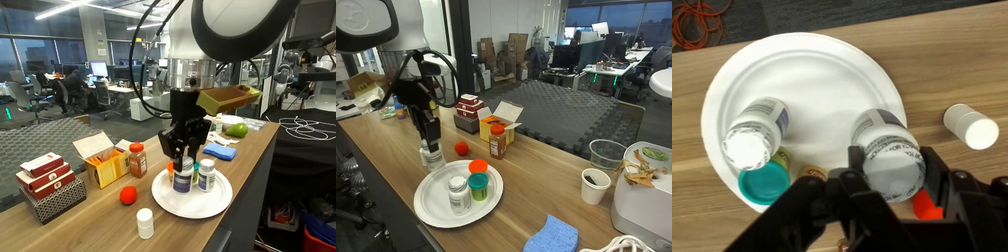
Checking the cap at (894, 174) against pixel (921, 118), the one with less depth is the cap at (894, 174).
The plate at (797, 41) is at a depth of 9.6 inches.
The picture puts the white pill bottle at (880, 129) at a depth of 6.7 inches.
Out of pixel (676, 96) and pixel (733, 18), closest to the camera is pixel (676, 96).
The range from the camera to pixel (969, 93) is 11.3 inches.
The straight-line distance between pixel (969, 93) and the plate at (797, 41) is 7.7 inches.
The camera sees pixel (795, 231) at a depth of 3.8 inches.
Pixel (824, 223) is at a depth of 4.7 inches.
